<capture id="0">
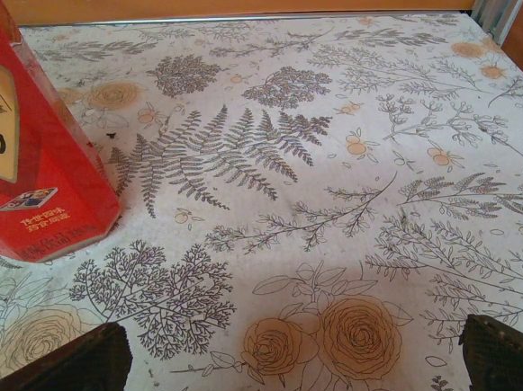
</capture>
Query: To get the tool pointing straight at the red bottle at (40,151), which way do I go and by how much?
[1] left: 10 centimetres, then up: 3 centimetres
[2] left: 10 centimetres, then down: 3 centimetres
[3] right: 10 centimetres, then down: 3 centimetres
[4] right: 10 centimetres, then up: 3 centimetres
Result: [1] left: 10 centimetres, then up: 3 centimetres
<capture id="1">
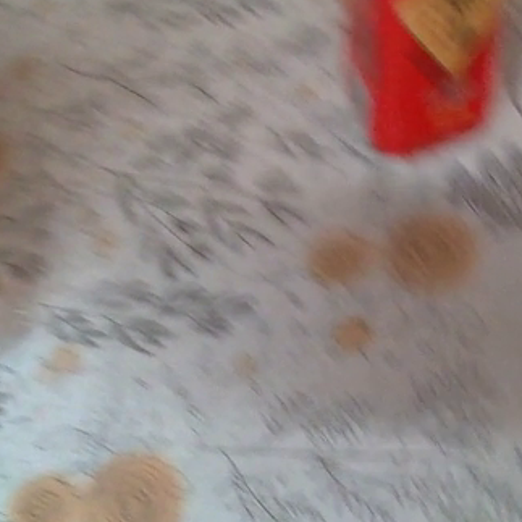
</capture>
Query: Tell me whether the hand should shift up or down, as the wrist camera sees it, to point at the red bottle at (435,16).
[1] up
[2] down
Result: [1] up
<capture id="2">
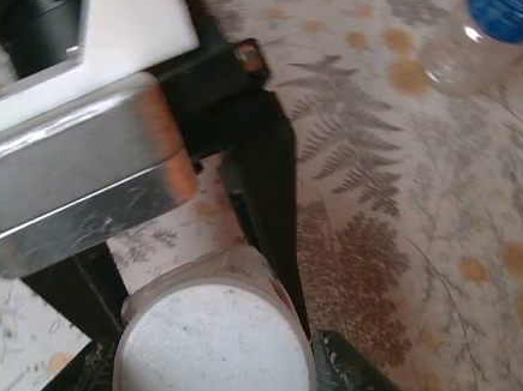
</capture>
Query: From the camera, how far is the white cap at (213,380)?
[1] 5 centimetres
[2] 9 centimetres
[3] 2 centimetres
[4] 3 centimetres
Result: [2] 9 centimetres
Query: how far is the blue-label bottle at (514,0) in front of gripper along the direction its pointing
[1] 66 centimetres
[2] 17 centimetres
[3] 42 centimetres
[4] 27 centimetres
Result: [4] 27 centimetres
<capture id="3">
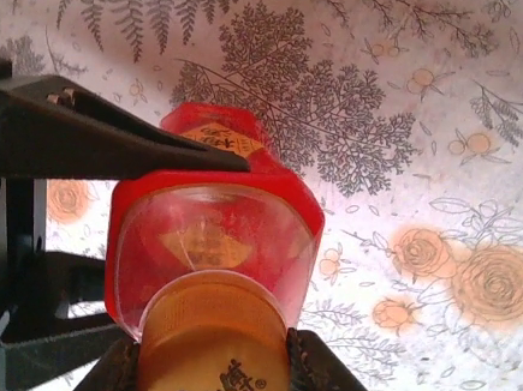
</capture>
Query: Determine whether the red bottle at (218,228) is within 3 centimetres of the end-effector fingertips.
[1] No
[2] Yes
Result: [1] No
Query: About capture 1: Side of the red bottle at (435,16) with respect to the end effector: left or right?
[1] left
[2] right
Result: [2] right
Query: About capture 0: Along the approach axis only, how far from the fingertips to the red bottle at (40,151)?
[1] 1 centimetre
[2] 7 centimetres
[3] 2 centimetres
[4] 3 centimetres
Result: [2] 7 centimetres
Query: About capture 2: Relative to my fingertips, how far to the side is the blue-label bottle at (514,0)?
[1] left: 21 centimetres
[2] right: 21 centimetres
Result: [2] right: 21 centimetres
